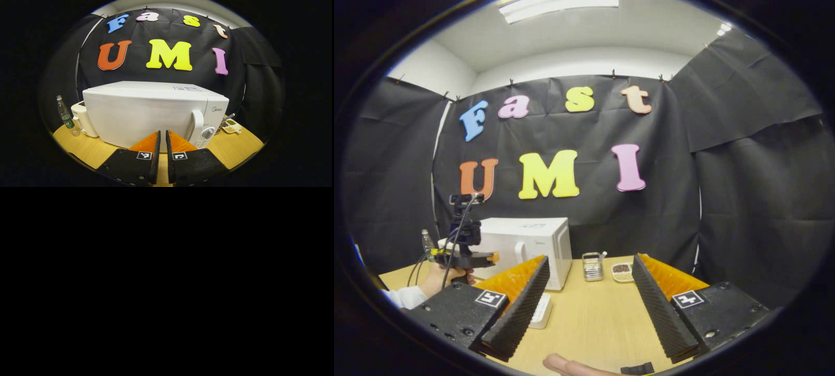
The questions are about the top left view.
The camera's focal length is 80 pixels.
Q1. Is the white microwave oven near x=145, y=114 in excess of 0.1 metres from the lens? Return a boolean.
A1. True

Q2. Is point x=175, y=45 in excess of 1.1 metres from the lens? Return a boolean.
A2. False

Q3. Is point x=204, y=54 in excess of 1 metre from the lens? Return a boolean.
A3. False

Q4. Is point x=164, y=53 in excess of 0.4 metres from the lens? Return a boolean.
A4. True

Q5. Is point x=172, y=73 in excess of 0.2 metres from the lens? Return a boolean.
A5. True

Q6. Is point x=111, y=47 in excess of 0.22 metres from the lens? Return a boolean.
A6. True

